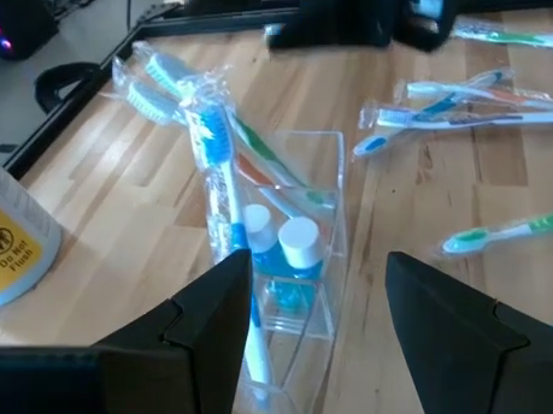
Prompt: Which way must you shift to be aligned with the toothbrush at x=469, y=241: left or right?
Response: right

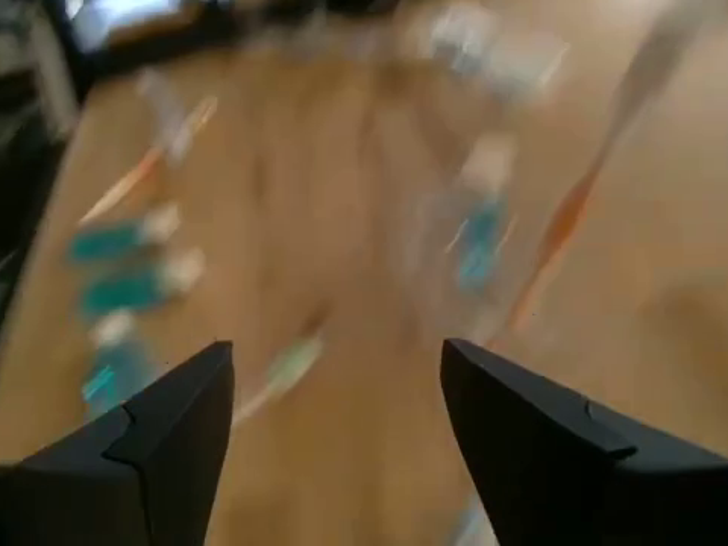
Prompt: Which way must you shift to be aligned with the white cap at x=112, y=328: left or right?
Response: left

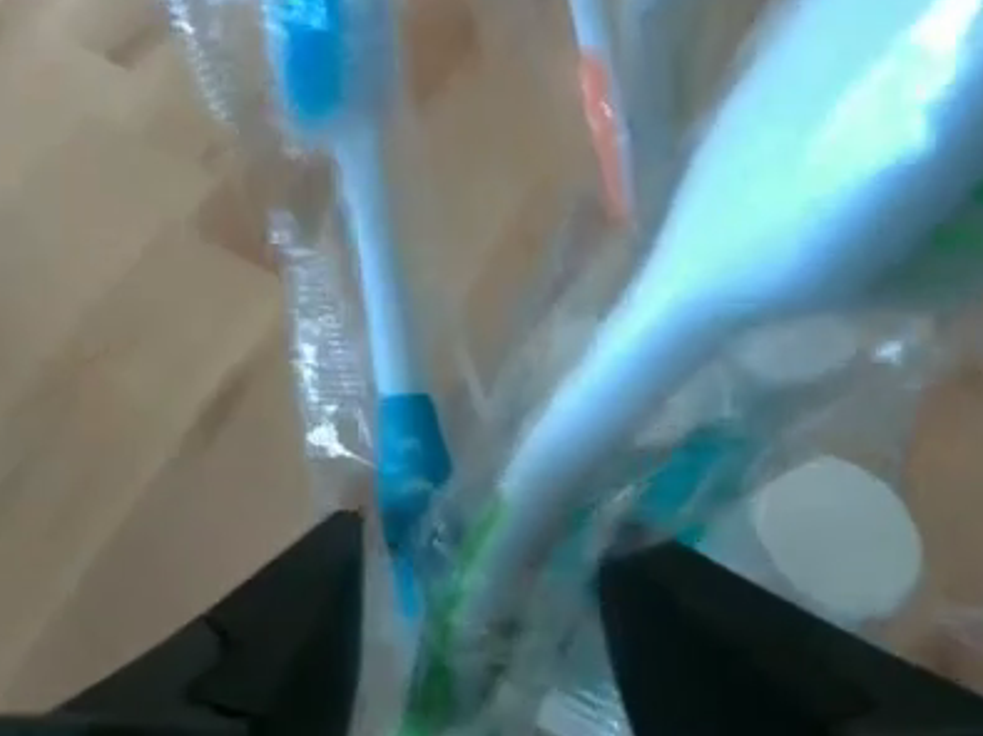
Prompt: Which way must you shift to be aligned with the toothbrush at x=329, y=16: left or right?
Response: left

